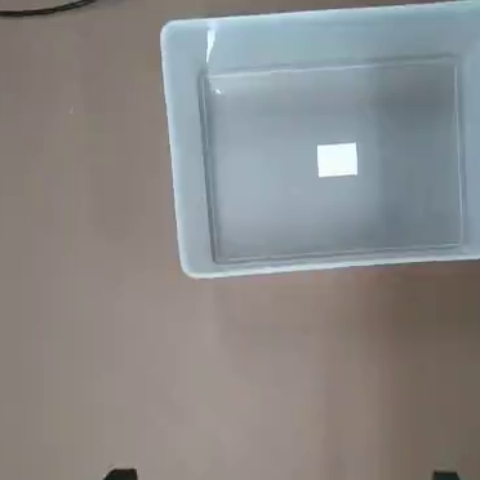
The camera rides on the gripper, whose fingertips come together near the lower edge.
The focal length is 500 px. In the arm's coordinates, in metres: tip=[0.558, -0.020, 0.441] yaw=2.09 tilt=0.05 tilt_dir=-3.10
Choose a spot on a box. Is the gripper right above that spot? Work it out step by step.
Box: pixel (190, 247)
Spot straight below the gripper: (306, 327)
Offset right in the image ≈ -0.119 m
Offset up in the image ≈ 0.092 m
Image right, in the arm's axes = (cos(yaw), sin(yaw)) = (cos(2.09), sin(2.09)) = (-0.496, 0.868)
Image up, in the arm's axes = (-sin(yaw), cos(yaw)) = (-0.868, -0.496)
Move = offset right × image right + offset up × image up = -0.119 × (-0.496, 0.868) + 0.092 × (-0.868, -0.496) = (-0.021, -0.149) m
Target = tip + move = (0.558, -0.020) + (-0.021, -0.149) = (0.537, -0.169) m
Length of the move = √((-0.021)² + (-0.149)²) = 0.150 m
Lined up (within 0.02 m)? 0.150 ≥ 0.02, so no
